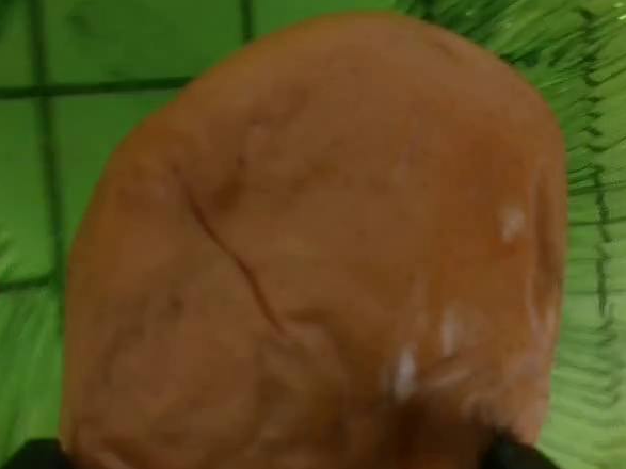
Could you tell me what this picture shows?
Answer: A blurry close-up of a large, rounded, wrinkled orange-brown object with a few shiny spots, in front of a green surface marked with dark lines.
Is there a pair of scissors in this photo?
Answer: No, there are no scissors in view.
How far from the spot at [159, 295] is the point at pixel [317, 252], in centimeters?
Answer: 1.7 cm
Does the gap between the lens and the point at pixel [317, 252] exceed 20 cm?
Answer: No
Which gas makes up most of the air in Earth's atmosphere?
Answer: Nitrogen
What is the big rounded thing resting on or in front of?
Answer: It is against a green surface with dark grid-like lines.
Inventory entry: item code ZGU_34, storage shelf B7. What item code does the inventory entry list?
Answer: The item code listed is ZGU_34.
